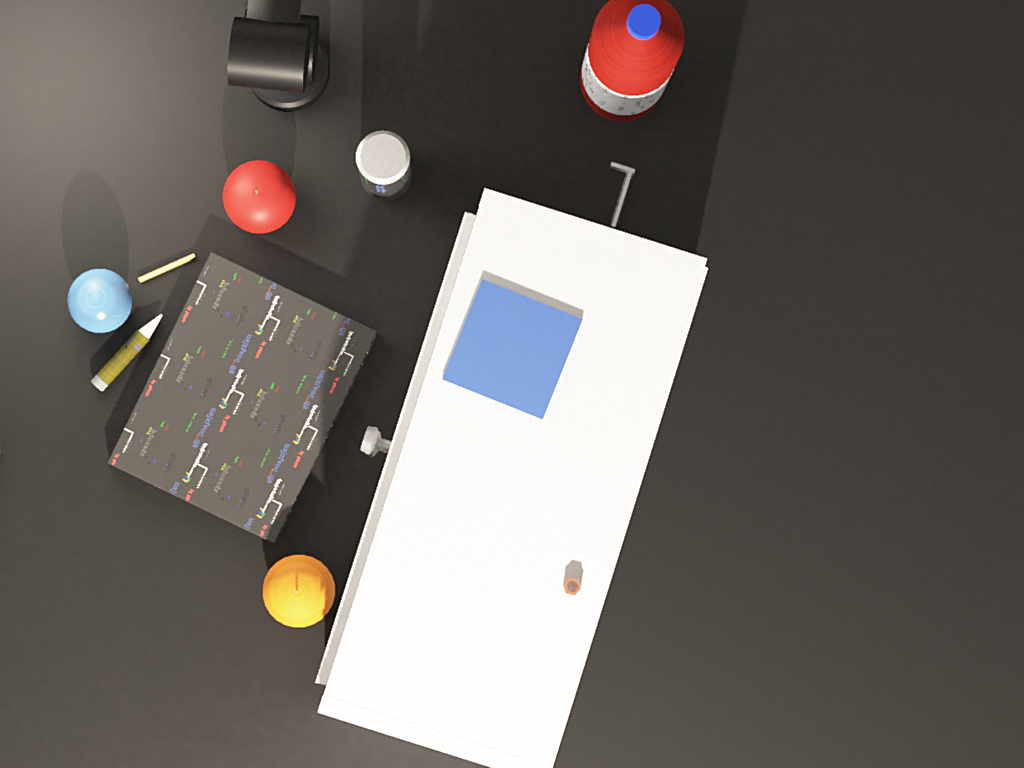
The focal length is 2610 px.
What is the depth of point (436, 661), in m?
2.477
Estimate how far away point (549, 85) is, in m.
2.718
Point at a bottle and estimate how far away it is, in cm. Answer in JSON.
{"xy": [630, 57], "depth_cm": 245.6}
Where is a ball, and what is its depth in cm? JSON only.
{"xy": [99, 300], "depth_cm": 262.9}
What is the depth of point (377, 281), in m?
2.702
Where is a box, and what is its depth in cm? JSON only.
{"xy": [242, 397], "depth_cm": 266.9}
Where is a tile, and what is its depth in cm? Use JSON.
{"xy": [512, 349], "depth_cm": 249.2}
